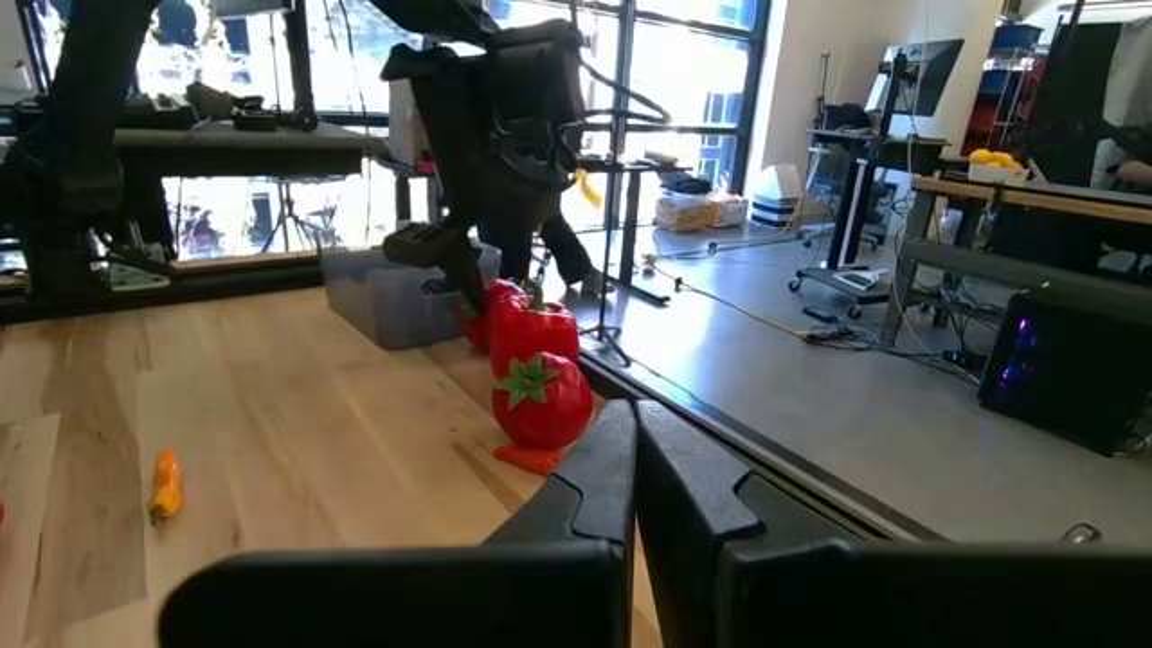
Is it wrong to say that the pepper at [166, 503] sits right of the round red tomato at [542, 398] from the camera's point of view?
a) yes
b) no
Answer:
a)
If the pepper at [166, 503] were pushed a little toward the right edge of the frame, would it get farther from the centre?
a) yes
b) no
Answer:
b)
